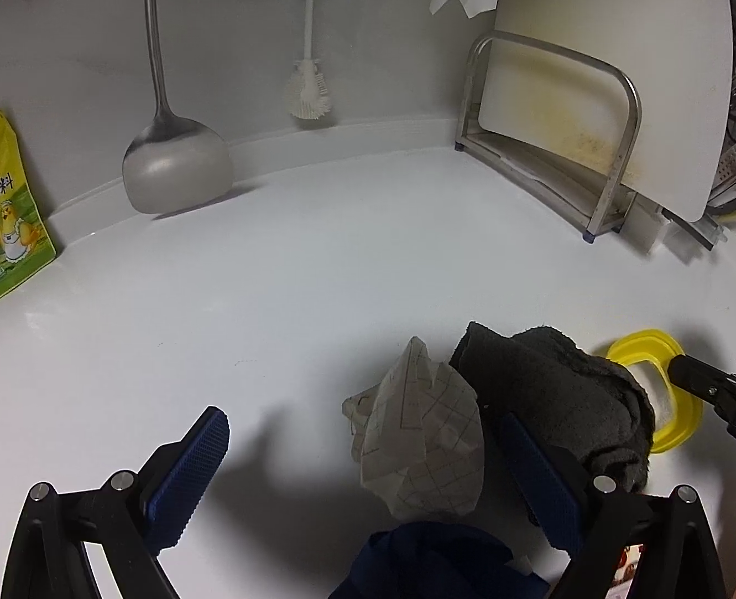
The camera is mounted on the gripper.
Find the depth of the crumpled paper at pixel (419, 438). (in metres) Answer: 0.094
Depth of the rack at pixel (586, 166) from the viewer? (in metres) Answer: 0.253
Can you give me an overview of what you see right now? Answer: I'm looking at a white surface with a crumpled piece of paper, a dark grey cloth, something dark blue and a yellow ring-shaped object near my gripper. Along the back are a hanging turner and a white brush, with a cutting board in a metal rack on the right. Part of a yellow and green packet shows at the left edge.
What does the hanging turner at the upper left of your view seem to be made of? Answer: Shiny metal, likely stainless steel.
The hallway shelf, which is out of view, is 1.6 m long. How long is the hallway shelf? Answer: 1.6 m
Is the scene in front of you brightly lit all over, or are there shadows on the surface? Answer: There are shadows on it.
